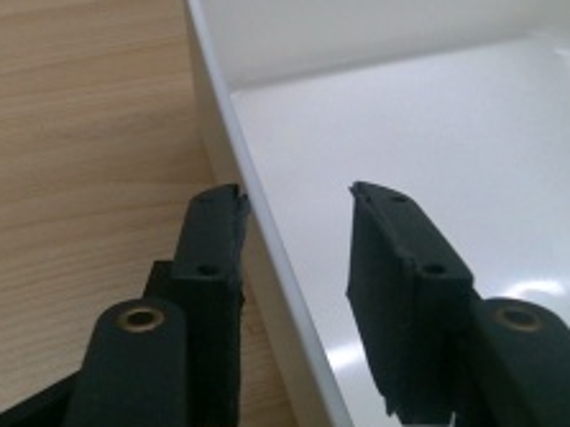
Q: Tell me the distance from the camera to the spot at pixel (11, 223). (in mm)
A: 192 millimeters
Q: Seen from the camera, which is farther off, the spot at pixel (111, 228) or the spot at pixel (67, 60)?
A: the spot at pixel (67, 60)
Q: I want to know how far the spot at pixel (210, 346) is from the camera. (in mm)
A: 74 millimeters
